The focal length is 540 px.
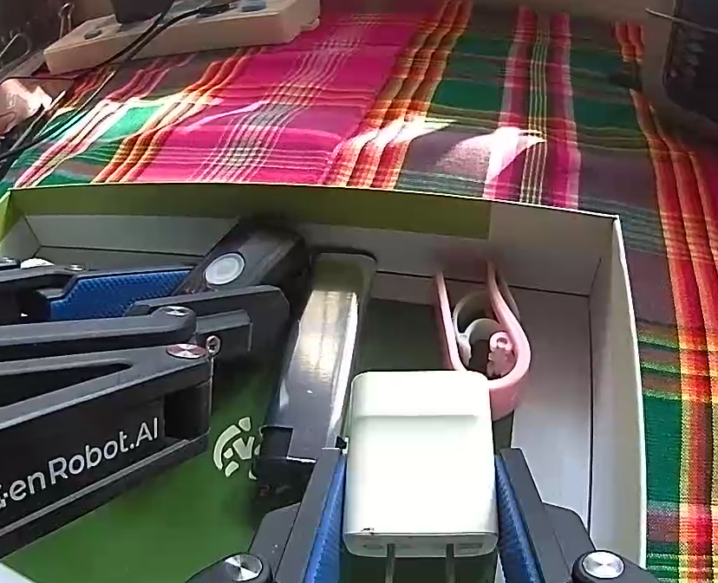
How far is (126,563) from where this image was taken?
12.3 cm

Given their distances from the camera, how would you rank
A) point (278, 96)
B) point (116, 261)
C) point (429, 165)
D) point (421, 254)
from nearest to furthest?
point (421, 254) → point (116, 261) → point (429, 165) → point (278, 96)

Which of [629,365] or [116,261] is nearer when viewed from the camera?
[629,365]

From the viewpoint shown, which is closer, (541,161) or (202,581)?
(202,581)

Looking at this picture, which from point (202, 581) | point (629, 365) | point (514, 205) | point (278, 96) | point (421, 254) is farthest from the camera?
point (278, 96)

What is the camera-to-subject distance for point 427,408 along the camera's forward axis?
0.12 meters

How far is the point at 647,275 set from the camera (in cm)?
17.4

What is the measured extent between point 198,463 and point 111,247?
110 millimetres

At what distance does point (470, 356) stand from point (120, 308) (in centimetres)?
10.1

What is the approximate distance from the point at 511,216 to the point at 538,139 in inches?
4.07

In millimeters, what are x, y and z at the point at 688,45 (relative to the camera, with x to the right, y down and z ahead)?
(157, -126, 206)

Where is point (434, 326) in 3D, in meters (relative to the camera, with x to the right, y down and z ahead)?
(0.024, 0.011, 0.165)

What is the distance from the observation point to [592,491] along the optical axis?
12.2cm

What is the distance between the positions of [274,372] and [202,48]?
0.31 meters

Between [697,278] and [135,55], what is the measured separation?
42.3 centimetres

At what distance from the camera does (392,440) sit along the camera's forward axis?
11.3 cm

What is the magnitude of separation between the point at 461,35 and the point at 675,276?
248mm

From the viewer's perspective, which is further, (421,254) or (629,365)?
(421,254)

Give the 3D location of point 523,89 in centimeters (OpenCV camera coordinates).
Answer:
(9.0, -11.6, 27.7)

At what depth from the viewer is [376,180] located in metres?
0.23

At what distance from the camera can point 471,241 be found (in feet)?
0.53

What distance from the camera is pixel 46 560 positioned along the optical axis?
0.406 feet

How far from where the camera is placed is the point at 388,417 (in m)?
0.12
